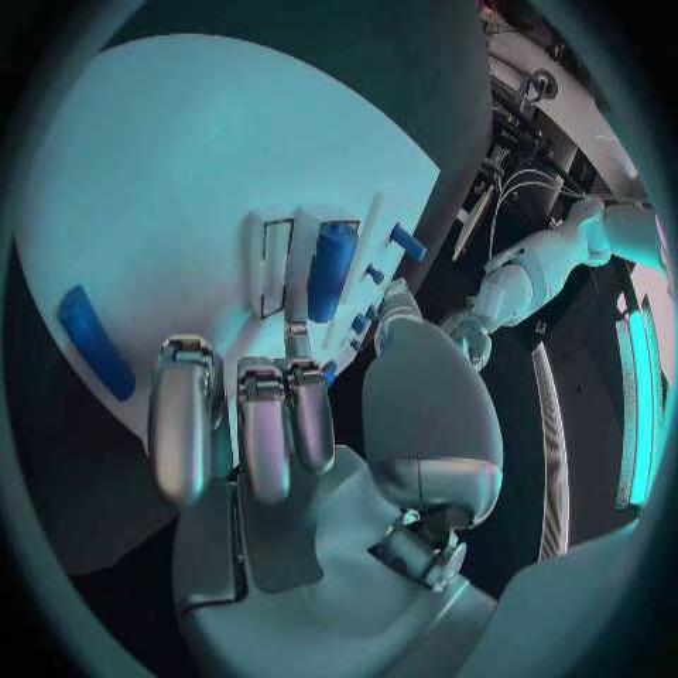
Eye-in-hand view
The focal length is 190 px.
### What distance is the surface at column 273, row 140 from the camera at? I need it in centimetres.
6.7 centimetres

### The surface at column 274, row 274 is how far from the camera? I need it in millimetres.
113 millimetres

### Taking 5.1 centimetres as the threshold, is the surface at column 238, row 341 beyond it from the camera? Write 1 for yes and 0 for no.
1

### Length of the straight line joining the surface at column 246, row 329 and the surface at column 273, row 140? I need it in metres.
0.098 metres

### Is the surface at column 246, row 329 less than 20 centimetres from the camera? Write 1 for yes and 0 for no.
1

